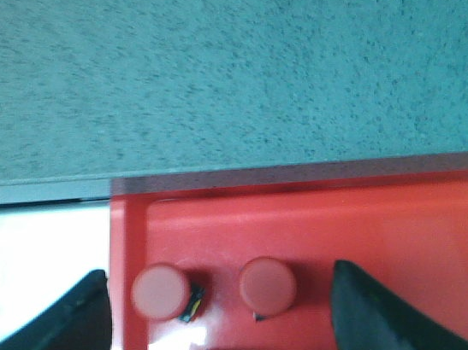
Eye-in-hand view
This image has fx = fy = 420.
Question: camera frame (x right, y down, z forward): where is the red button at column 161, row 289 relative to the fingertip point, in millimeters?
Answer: [-38, 37, 152]

